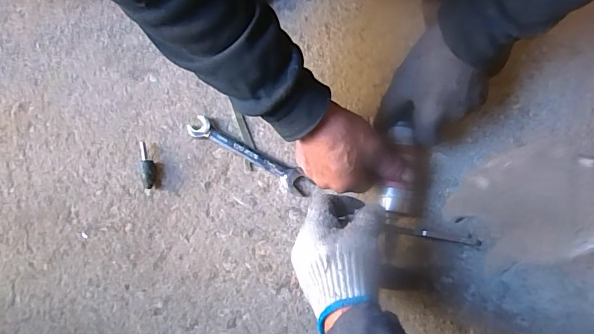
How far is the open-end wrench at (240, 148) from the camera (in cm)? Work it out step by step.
Edges: (188, 124), (311, 193)
True size across the view ≈ 17.3 cm
Size in pixels = √((311 − 188)² + (193 − 124)²) = 141 px
Focal length ≈ 430 px
Depth = focal length × true size ÷ size in pixels = 430 × 17.3 ÷ 141 = 52.8 cm
